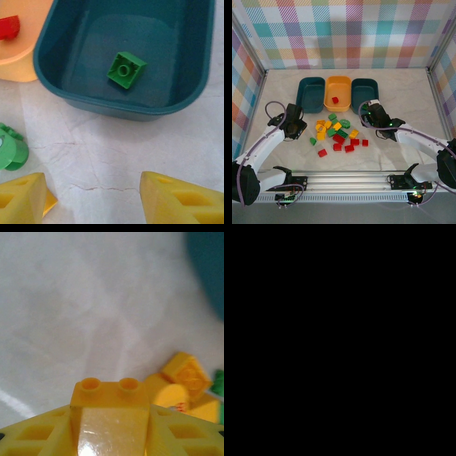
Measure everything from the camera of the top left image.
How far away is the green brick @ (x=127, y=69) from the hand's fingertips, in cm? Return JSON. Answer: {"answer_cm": 15.9}
